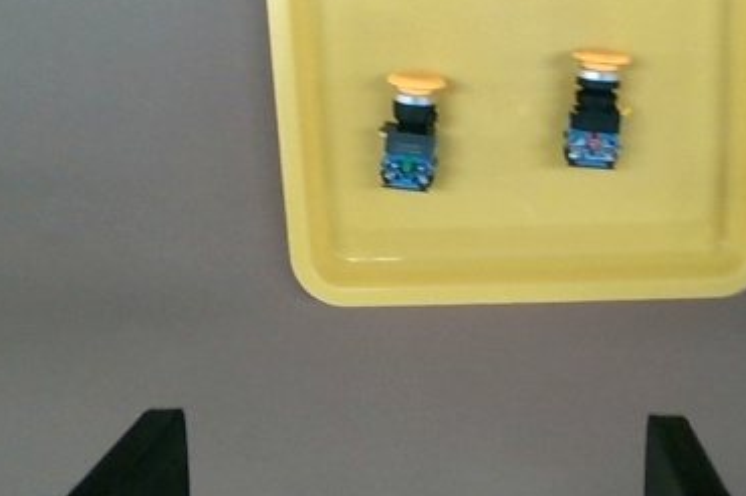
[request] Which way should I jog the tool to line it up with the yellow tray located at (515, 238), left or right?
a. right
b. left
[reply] a
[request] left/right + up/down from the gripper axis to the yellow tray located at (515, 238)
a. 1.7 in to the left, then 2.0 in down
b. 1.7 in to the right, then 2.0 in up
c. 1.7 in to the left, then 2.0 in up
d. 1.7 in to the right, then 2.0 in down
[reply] d
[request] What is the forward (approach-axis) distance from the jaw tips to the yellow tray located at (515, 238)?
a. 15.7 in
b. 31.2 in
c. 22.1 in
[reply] a
